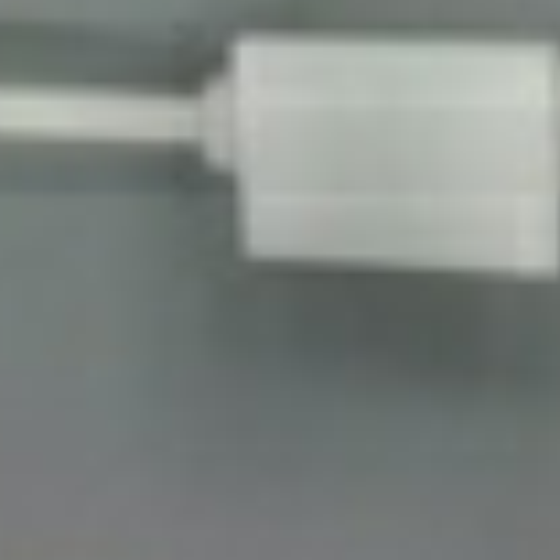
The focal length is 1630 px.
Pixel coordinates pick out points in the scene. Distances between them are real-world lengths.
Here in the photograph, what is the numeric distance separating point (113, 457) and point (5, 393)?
20mm

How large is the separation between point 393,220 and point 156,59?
1.84 inches

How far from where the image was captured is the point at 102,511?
0.26 meters

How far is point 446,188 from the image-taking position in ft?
0.70

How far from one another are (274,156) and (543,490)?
0.242 ft

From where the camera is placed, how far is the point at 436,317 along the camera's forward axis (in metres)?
0.25

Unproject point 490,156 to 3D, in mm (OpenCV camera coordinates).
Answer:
(28, -16, 212)

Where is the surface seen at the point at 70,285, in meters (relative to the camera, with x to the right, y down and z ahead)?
(-0.032, 0.001, 0.253)

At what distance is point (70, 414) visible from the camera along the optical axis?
25.9 centimetres

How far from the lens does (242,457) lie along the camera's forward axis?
0.26 meters

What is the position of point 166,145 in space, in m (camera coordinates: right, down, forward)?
(-0.017, -0.020, 0.245)

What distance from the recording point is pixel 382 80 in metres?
0.21

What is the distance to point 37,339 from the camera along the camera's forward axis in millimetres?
256

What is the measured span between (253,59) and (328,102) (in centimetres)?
1.2

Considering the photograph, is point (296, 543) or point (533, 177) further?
point (296, 543)

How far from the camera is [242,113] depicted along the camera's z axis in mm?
216

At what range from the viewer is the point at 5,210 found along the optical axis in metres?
0.25

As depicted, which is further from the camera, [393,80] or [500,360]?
[500,360]

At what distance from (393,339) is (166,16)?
59 mm

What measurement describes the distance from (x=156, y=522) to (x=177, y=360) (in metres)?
0.03

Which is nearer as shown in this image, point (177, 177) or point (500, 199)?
point (500, 199)
